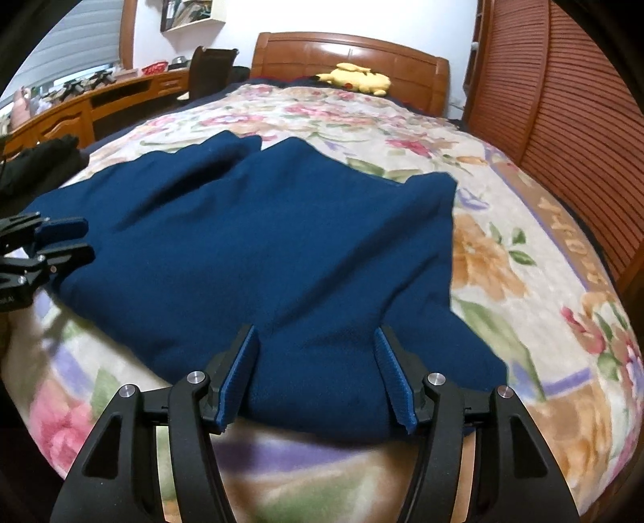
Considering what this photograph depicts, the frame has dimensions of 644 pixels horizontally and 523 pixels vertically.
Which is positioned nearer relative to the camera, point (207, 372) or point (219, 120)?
point (207, 372)

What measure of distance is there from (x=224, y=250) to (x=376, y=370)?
11.9 centimetres

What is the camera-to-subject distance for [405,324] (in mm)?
130

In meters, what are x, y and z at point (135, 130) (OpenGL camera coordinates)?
(-0.615, 0.470, -0.591)

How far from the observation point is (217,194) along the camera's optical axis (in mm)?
217

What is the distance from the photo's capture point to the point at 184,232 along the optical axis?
17.4 centimetres

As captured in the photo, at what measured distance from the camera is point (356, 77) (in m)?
1.216

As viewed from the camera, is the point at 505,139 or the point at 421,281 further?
the point at 505,139

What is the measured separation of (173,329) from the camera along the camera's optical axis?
0.360ft

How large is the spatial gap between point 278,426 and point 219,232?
0.140 meters

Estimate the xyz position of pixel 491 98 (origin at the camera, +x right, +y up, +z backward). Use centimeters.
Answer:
(96.3, 91.2, -84.5)

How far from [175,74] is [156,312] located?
1970 millimetres

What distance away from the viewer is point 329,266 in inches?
5.77

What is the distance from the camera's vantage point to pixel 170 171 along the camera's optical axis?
23.5 centimetres

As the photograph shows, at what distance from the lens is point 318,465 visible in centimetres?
8.9

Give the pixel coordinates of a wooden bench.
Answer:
(101, 101)

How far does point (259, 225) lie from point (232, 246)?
32mm
